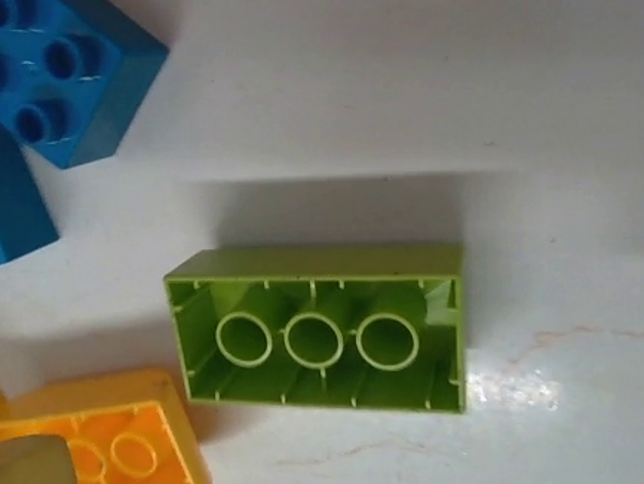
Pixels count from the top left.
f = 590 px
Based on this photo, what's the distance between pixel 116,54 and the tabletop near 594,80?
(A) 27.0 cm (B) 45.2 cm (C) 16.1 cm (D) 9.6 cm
(D)
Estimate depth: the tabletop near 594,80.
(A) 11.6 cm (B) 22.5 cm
(A)
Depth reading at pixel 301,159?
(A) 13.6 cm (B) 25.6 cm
(A)
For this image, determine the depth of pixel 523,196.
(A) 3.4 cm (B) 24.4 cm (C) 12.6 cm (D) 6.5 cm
(C)
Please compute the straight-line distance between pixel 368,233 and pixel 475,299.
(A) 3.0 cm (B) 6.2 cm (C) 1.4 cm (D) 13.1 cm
(A)
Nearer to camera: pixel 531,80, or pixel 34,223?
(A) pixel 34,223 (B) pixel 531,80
(B)
